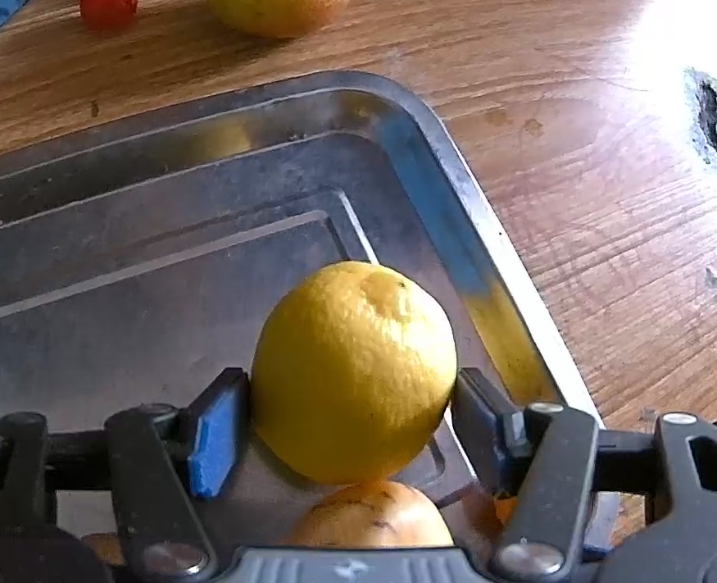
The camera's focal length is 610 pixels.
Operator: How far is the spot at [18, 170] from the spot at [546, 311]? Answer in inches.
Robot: approx 7.6 inches
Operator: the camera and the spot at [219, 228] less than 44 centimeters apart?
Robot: Yes.
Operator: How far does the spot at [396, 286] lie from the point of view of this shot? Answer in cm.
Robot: Looks like 14.4 centimeters.
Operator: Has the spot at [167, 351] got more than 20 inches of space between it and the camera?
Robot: No.
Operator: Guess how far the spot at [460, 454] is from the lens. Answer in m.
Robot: 0.196 meters or so.
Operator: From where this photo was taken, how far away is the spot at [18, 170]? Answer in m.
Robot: 0.186 meters, roughly.
